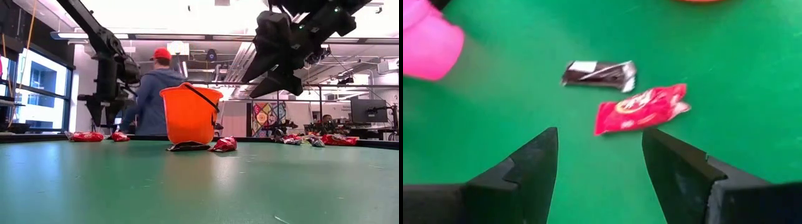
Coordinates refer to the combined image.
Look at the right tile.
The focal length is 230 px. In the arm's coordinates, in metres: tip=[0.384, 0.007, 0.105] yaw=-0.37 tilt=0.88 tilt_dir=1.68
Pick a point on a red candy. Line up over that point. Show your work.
Red candy: pixel (642, 108)
Going straight down, the gripper lands at: (655, 160)
Error right in the image ≈ -0.002 m
Error up in the image ≈ 0.040 m
Image right, in the arm's axes = (cos(yaw), sin(yaw)) = (cos(-0.37), sin(-0.37)) = (0.932, -0.362)
Image up, in the arm's axes = (-sin(yaw), cos(yaw)) = (0.362, 0.932)
Move = error right × image right + error up × image up = -0.002 × (0.932, -0.362) + 0.040 × (0.362, 0.932) = (0.013, 0.038) m
Target = tip + move = (0.384, 0.007) + (0.013, 0.038) = (0.397, 0.045) m
Length of the move = √(0.013² + 0.038²) = 0.040 m
Lined up to begin with (within 0.02 m)? 0.040 ≥ 0.02, so no
